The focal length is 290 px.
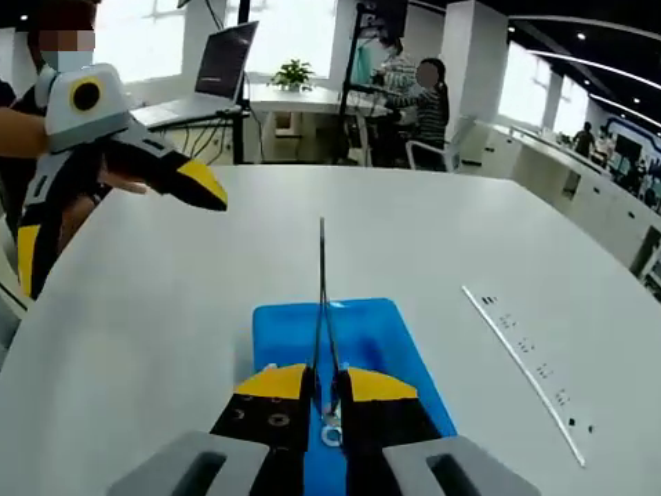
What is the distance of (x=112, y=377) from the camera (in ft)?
0.613

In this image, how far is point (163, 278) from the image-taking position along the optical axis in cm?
30.5

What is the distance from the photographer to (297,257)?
0.373 meters

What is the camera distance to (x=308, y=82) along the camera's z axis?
2.791 metres

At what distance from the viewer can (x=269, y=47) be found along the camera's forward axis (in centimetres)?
327.7

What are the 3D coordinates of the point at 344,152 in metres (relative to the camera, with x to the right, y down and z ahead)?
(0.109, -0.751, 2.216)

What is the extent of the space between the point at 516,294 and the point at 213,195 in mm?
397

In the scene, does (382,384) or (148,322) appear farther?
(148,322)

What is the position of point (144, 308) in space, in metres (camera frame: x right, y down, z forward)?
(-0.199, 0.067, 0.262)

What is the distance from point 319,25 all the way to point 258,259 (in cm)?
424.1

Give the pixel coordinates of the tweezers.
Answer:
[323, 300]

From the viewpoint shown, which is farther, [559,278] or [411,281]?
[559,278]

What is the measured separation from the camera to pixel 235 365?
23.2cm

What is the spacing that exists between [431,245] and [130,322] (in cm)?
42.0

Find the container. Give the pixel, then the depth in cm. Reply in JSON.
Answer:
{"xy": [369, 329], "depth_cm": 25.9}

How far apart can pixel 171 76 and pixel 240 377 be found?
454.9 centimetres

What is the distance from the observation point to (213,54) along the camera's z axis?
707 mm

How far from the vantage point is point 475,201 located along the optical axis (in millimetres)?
628
